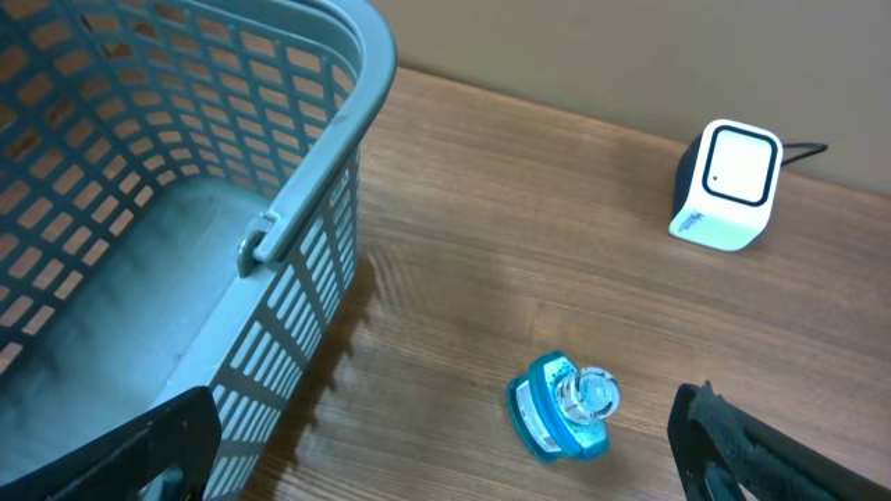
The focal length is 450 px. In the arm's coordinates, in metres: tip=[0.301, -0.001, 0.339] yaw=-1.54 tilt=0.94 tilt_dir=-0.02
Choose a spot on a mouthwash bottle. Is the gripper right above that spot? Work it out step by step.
Mouthwash bottle: at (564, 398)
Where the gripper would land: (418, 468)
Gap right in the picture ≈ 0.092 m
Gap up in the picture ≈ 0.037 m
Picture right, in the arm's axes = (cos(yaw), sin(yaw)) = (cos(-1.54), sin(-1.54)) = (0.031, -1.000)
Picture up, in the arm's axes = (-sin(yaw), cos(yaw)) = (1.000, 0.031)
Move = gap right × picture right + gap up × picture up = 0.092 × (0.031, -1.000) + 0.037 × (1.000, 0.031) = (0.040, -0.091) m
Target = tip + move = (0.301, -0.001) + (0.040, -0.091) = (0.341, -0.092) m
Distance to move = √(0.040² + (-0.091)²) = 0.099 m
Lined up (within 0.02 m)? 0.099 ≥ 0.02, so no
